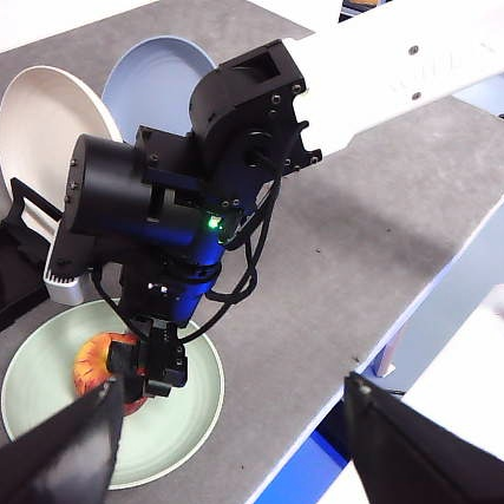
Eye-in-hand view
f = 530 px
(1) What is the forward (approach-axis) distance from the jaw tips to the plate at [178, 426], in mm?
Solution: 306 millimeters
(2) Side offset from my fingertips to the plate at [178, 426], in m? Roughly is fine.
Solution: 0.05 meters left
